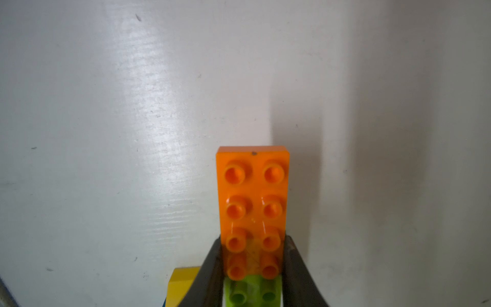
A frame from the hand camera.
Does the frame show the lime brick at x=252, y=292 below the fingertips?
Yes.
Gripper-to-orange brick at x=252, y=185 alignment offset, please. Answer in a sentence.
Along its own axes, the gripper should go toward the orange brick at x=252, y=185 by 0.1 cm to the right and 3.9 cm up.
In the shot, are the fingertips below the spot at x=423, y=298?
No.
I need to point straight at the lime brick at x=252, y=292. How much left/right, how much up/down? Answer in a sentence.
Along its own axes, the gripper should go toward the lime brick at x=252, y=292 by 0.2 cm to the right and 1.7 cm down.
